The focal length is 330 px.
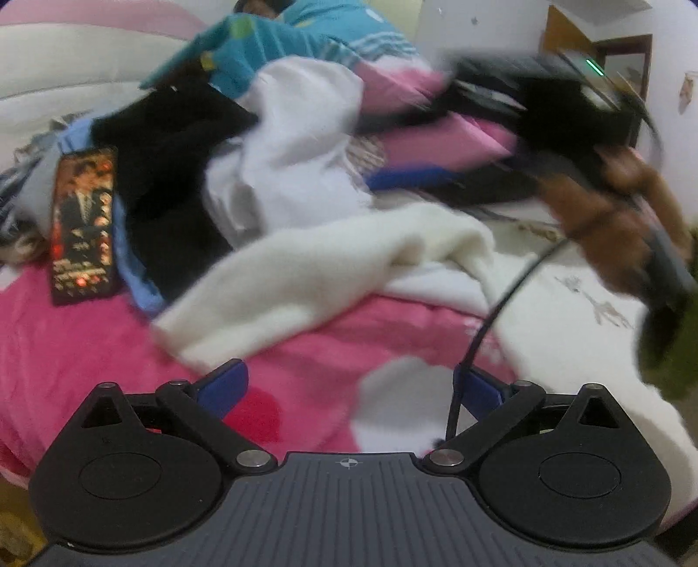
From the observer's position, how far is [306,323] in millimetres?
250

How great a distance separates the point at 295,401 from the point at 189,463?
14.4 cm

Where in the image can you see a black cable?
[492, 313]

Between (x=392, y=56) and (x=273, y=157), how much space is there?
1.895ft

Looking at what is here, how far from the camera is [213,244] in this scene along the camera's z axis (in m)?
0.24

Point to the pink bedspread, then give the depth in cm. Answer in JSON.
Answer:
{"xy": [88, 349], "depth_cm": 18.3}

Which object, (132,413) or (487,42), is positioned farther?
(487,42)

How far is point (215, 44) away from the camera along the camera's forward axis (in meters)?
0.45

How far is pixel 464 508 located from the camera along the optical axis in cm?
4.8

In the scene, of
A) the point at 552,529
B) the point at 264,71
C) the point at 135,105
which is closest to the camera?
the point at 552,529

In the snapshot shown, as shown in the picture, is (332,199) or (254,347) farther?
(332,199)

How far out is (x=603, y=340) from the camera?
31.6cm

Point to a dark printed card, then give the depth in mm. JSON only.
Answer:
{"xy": [82, 222], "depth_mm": 211}

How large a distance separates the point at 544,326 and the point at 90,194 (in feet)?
1.55

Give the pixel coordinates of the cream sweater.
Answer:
(331, 271)

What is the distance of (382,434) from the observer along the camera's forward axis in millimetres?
187

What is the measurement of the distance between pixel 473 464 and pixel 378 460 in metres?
0.02

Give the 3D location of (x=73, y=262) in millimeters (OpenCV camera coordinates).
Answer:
(-238, -24, 206)

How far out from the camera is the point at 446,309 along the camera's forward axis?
31.6cm

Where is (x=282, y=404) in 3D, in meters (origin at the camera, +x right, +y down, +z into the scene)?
(-0.042, 0.070, 0.192)

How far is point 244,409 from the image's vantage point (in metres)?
0.18
